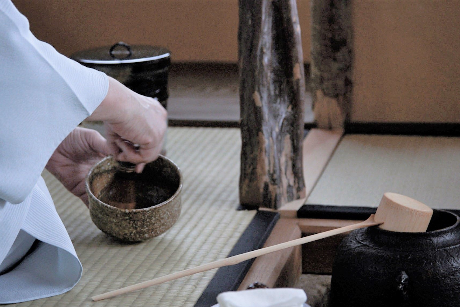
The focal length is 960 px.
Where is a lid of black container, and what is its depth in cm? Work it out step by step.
Location: (121, 54)
Endpoints: (71, 56), (170, 53)
Size in the image = sqrt((170 - 71)^2 + (56 - 53)^2) = 99 px
True size: about 16.4 cm
Depth = focal length * true size / size in the image = 960 * 16.4 / 99 = 159.0 cm
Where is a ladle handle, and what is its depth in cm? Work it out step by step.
Location: (237, 258)
Endpoints: (92, 297), (380, 223)
Size in the image = sqrt((380 - 92)^2 + (297 - 223)^2) = 297 px
True size: about 33.6 cm
Depth = focal length * true size / size in the image = 960 * 33.6 / 297 = 108.6 cm
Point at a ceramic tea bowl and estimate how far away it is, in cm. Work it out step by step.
Location: (135, 216)
Endpoints: (88, 205), (179, 195)
Size in the image = sqrt((179 - 88)^2 + (205 - 195)^2) = 92 px
True size: about 11.9 cm
Depth = focal length * true size / size in the image = 960 * 11.9 / 92 = 124.2 cm
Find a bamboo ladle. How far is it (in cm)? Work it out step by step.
Location: (384, 218)
Endpoints: (92, 299), (428, 208)
Size in the image = sqrt((428 - 92)^2 + (299 - 208)^2) = 348 px
True size: about 40.4 cm
Depth = focal length * true size / size in the image = 960 * 40.4 / 348 = 111.4 cm
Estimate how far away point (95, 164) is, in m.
1.278
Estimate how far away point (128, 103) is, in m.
1.103
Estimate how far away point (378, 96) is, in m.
1.757
